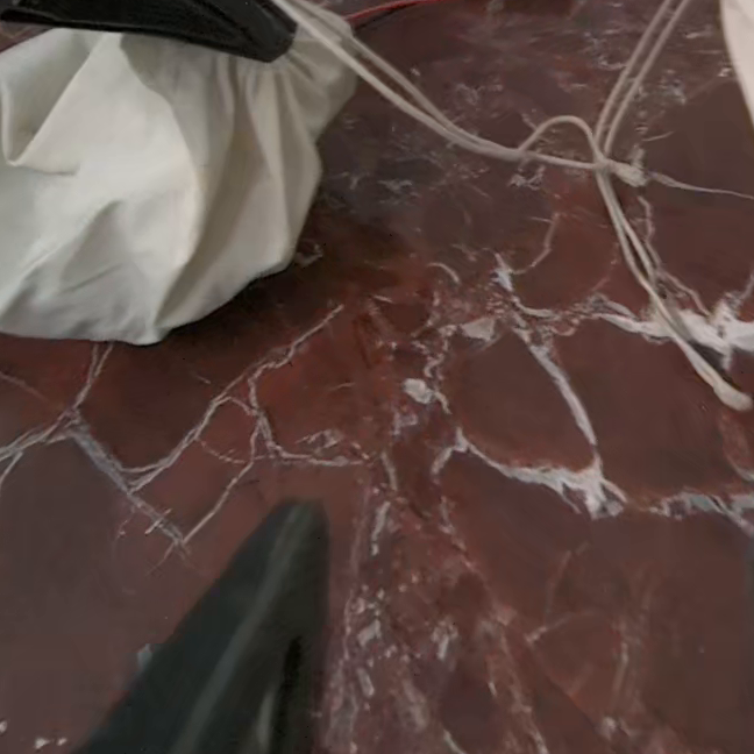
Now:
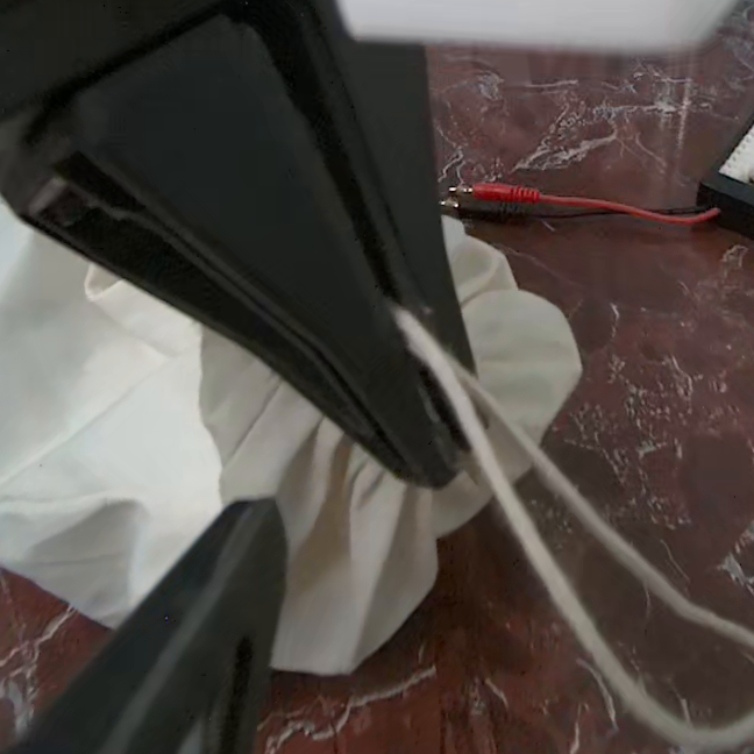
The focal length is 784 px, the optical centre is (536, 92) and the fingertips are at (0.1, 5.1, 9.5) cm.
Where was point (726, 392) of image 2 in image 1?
[501, 89]
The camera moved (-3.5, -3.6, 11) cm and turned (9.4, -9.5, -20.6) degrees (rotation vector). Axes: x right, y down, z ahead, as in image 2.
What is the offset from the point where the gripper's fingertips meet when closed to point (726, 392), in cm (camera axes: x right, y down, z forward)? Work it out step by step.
Match in image 1: (501, 89)
Lens distortion: small, but non-square pixels can throw off triangulation
Depth ≈ 30.0 cm
Right of the camera ≈ 7.3 cm
Down from the camera ≈ 10.7 cm
From the fingertips = (right, down, depth) − fingertips = (7.3, 10.7, 30.0) − (0.1, 5.1, 9.5) = (7.2, 5.6, 20.5) cm
Between the fingers? no
